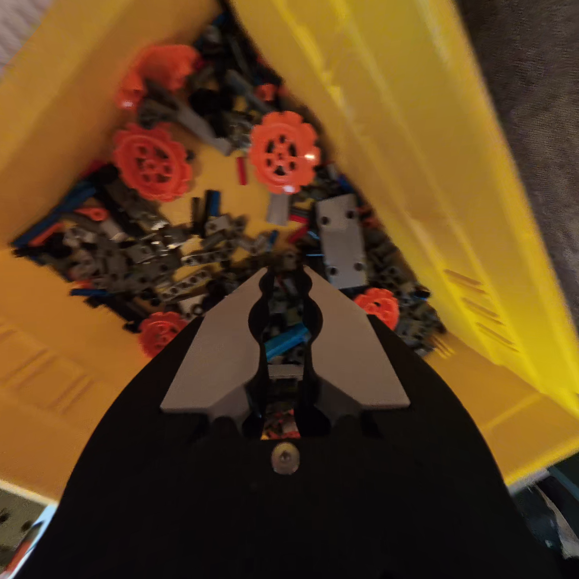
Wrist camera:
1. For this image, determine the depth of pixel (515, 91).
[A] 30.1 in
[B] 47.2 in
[A]
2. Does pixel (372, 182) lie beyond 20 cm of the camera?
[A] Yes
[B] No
[B]
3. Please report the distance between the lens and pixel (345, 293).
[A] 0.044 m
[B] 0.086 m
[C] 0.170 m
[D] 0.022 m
[C]
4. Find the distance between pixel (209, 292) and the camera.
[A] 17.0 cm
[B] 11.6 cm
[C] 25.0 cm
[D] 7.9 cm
[A]
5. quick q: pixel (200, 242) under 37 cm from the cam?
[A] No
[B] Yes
[B]
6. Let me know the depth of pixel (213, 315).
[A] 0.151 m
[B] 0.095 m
[B]
